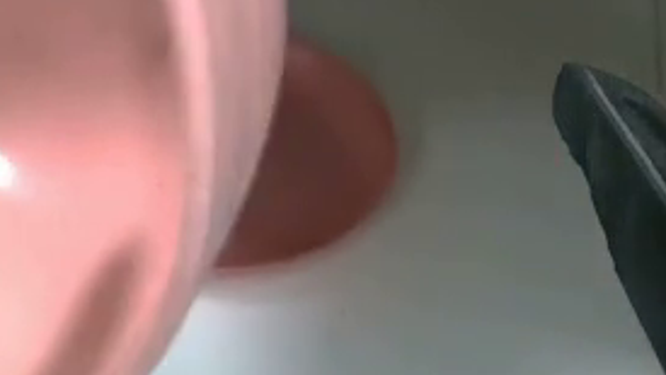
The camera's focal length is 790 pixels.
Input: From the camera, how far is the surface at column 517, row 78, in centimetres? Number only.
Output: 48.5
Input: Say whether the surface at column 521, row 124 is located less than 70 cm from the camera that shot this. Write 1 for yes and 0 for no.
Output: 1
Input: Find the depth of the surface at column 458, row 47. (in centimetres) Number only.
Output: 50.2
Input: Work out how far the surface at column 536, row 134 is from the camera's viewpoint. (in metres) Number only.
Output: 0.453
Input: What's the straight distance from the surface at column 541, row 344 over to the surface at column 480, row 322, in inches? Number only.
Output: 1.0
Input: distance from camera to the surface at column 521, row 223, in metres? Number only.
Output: 0.407
